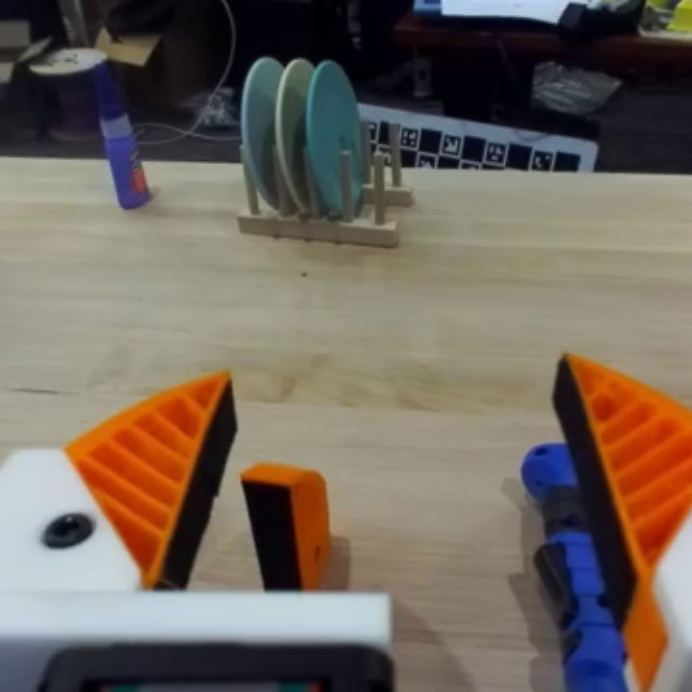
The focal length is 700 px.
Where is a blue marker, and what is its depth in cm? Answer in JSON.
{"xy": [112, 114], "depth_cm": 55.9}
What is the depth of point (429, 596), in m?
0.313
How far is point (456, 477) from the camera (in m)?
0.366
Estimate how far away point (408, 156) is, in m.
1.604
